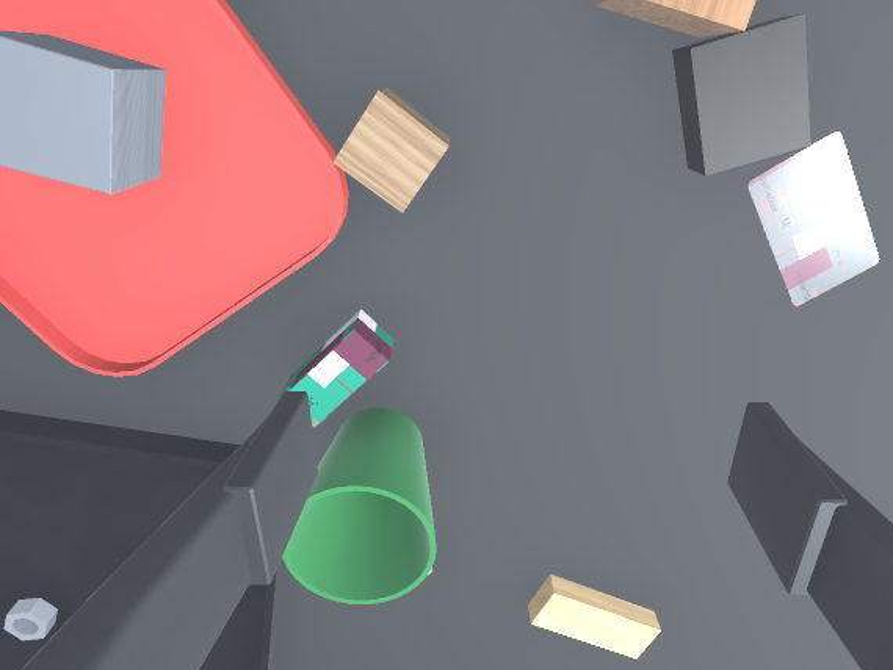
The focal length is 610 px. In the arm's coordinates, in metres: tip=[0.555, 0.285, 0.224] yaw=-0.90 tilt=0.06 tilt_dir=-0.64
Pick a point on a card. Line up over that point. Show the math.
Card: pixel (815, 218)
Going straight down, the gripper lands at: (488, 241)
Error right in the image: about 0.186 m
Error up in the image: about 0.017 m
Image right, in the arm's axes = (cos(yaw), sin(yaw)) = (cos(-0.90), sin(-0.90)) = (0.622, -0.783)
Image up, in the arm's axes = (-sin(yaw), cos(yaw)) = (0.783, 0.622)
Move = error right * image right + error up * image up = 0.186 * (0.622, -0.783) + 0.017 * (0.783, 0.622) = (0.129, -0.135) m
Goal = tip + move = (0.555, 0.285) + (0.129, -0.135) = (0.684, 0.150) m
Length of the move = sqrt(0.129^2 + (-0.135)^2) = 0.187 m
Lined up before moving (within 0.02 m)? 0.187 >= 0.02, so no
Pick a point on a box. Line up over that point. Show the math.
Box: pixel (342, 365)
Going straight down, the gripper lands at: (488, 241)
Error right in the image: about -0.081 m
Error up in the image: about -0.061 m
Image right, in the arm's axes = (cos(yaw), sin(yaw)) = (cos(-0.90), sin(-0.90)) = (0.622, -0.783)
Image up, in the arm's axes = (-sin(yaw), cos(yaw)) = (0.783, 0.622)
Move = error right * image right + error up * image up = -0.081 * (0.622, -0.783) + (-0.061) * (0.783, 0.622) = (-0.098, 0.025) m
Goal = tip + move = (0.555, 0.285) + (-0.098, 0.025) = (0.457, 0.310) m
Length of the move = sqrt((-0.098)^2 + 0.025^2) = 0.101 m
Lined up before moving (within 0.02 m)? 0.101 >= 0.02, so no
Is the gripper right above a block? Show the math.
Block: pixel (392, 149)
Going straight down, the gripper lands at: (488, 241)
Error right in the image: about -0.047 m
Error up in the image: about 0.052 m
Image right, in the arm's axes = (cos(yaw), sin(yaw)) = (cos(-0.90), sin(-0.90)) = (0.622, -0.783)
Image up, in the arm's axes = (-sin(yaw), cos(yaw)) = (0.783, 0.622)
Move = error right * image right + error up * image up = -0.047 * (0.622, -0.783) + 0.052 * (0.783, 0.622) = (0.011, 0.069) m
Goal = tip + move = (0.555, 0.285) + (0.011, 0.069) = (0.566, 0.354) m
Length of the move = sqrt(0.011^2 + 0.069^2) = 0.070 m
Lined up (within 0.02 m)? 0.070 >= 0.02, so no
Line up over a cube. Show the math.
Cube: pixel (79, 113)
Going straight down, the gripper lands at: (488, 241)
Error right in the image: about -0.174 m
Error up in the image: about 0.064 m
Image right, in the arm's axes = (cos(yaw), sin(yaw)) = (cos(-0.90), sin(-0.90)) = (0.622, -0.783)
Image up, in the arm's axes = (-sin(yaw), cos(yaw)) = (0.783, 0.622)
Move = error right * image right + error up * image up = -0.174 * (0.622, -0.783) + 0.064 * (0.783, 0.622) = (-0.058, 0.176) m
Goal = tip + move = (0.555, 0.285) + (-0.058, 0.176) = (0.497, 0.461) m
Length of the move = sqrt((-0.058)^2 + 0.176^2) = 0.185 m
Lined up before moving (within 0.02 m)? 0.185 >= 0.02, so no
